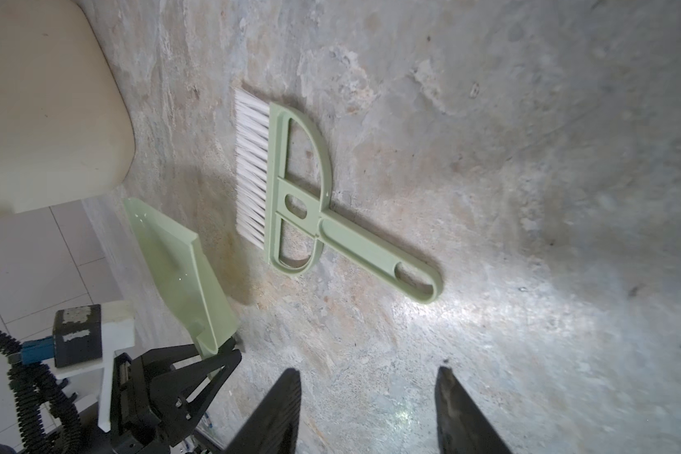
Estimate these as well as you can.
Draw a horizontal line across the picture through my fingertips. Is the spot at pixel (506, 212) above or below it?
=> Above.
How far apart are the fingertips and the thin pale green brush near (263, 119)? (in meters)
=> 0.16 meters.
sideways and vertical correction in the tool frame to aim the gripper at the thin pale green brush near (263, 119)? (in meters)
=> 0.06 meters left, then 0.07 meters up.
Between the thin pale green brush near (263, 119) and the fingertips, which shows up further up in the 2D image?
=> The thin pale green brush near (263, 119).
